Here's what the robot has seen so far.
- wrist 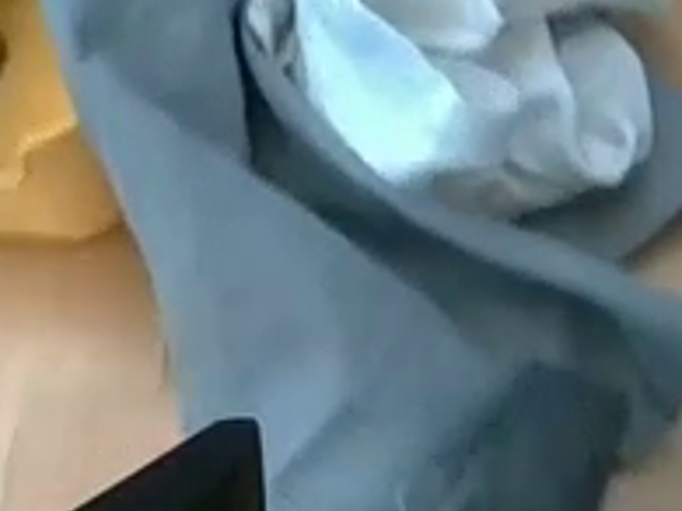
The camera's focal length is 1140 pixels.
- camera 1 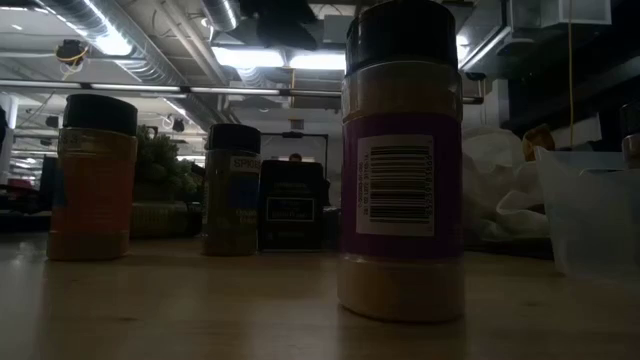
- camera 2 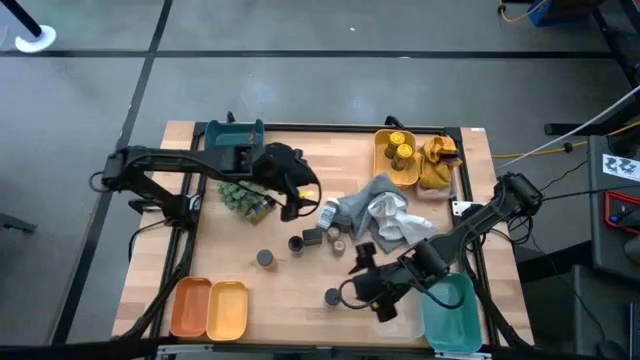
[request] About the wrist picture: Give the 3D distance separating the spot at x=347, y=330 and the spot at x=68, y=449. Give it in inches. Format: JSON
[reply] {"value_in": 4.8}
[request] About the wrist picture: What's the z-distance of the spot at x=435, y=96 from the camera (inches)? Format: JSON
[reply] {"value_in": 11.9}
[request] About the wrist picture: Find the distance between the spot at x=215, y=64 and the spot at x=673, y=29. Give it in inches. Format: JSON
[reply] {"value_in": 8.6}
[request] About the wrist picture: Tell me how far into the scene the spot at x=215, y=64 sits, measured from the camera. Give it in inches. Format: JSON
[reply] {"value_in": 13.5}
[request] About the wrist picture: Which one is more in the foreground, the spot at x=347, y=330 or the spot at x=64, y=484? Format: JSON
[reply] {"value": "spot at x=347, y=330"}
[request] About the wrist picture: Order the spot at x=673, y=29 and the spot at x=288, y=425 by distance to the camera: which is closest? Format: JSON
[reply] {"value": "spot at x=288, y=425"}
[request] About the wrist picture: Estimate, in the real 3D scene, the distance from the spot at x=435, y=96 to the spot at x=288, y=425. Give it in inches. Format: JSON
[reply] {"value_in": 4.3}
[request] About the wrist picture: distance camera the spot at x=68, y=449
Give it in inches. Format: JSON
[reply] {"value_in": 15.2}
